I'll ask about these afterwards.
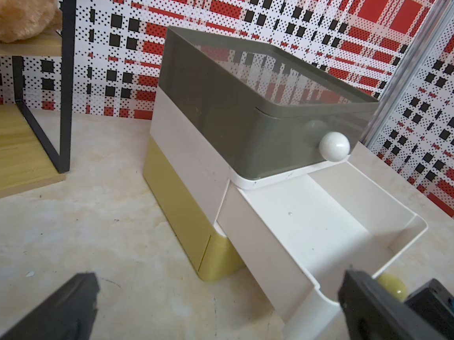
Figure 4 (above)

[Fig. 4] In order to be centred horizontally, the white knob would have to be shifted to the left.
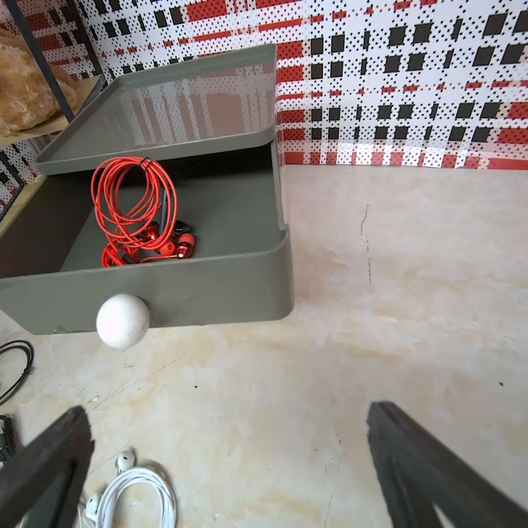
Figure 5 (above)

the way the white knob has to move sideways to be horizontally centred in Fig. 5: right.
